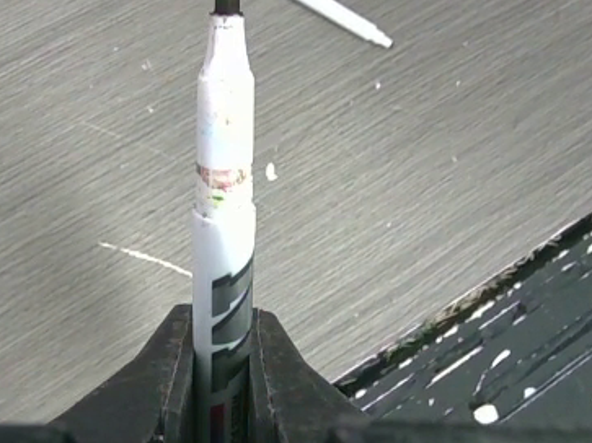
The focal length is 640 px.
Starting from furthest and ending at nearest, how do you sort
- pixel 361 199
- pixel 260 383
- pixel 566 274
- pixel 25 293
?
pixel 566 274 → pixel 361 199 → pixel 25 293 → pixel 260 383

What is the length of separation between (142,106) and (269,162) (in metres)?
0.073

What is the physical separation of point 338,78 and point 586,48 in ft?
0.531

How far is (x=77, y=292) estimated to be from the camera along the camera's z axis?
1.013 ft

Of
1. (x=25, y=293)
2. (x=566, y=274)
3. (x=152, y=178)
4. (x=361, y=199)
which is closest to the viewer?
(x=25, y=293)

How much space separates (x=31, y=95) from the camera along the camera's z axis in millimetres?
309

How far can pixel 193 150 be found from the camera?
0.331 meters

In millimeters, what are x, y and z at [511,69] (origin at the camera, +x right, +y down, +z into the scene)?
(125, -89, 392)

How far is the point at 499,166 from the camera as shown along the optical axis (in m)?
0.385

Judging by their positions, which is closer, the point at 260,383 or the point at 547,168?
the point at 260,383

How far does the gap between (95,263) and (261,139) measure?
0.357 ft

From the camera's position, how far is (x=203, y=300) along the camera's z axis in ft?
0.334

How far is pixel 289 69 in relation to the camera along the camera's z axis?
35.0cm

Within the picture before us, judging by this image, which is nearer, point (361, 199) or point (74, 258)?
point (74, 258)

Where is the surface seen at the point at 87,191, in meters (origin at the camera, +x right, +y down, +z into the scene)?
(-0.105, -0.015, 0.314)

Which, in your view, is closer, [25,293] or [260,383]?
[260,383]

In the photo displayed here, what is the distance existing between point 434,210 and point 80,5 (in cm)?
22.0

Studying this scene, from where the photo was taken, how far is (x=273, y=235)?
341 mm

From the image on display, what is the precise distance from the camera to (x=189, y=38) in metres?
0.335

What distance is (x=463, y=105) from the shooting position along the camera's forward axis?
0.381 meters

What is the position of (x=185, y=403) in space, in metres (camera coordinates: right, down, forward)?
(-0.017, 0.028, 0.095)

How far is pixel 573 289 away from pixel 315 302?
0.160 m

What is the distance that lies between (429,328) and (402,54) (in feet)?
0.508
